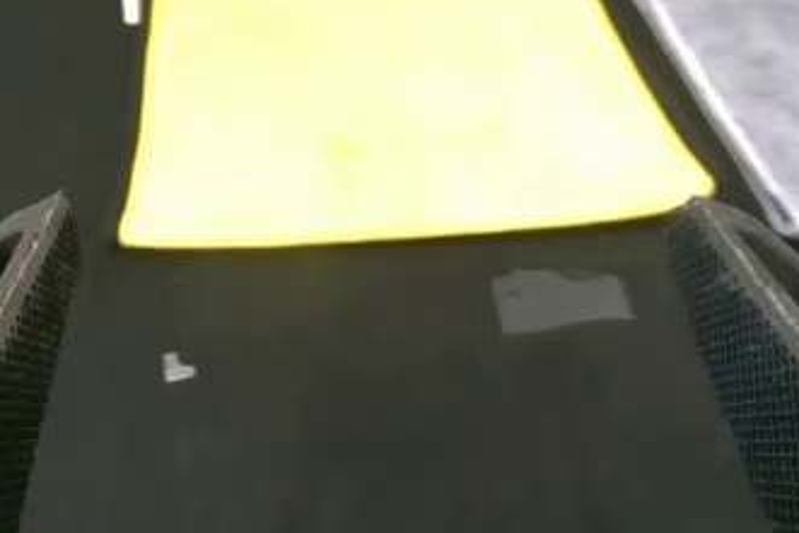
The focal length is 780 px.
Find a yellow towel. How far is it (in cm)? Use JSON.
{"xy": [397, 78], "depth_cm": 44.5}
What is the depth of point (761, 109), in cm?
42.1
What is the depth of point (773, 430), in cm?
9.3
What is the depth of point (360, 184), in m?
0.398
